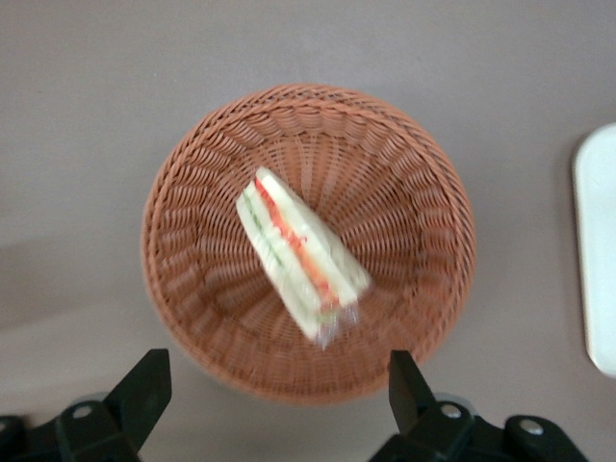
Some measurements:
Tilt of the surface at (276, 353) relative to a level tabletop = 53°
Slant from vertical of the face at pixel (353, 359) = 37°
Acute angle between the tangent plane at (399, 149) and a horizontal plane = 64°
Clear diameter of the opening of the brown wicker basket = 0.272 m
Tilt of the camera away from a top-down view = 13°
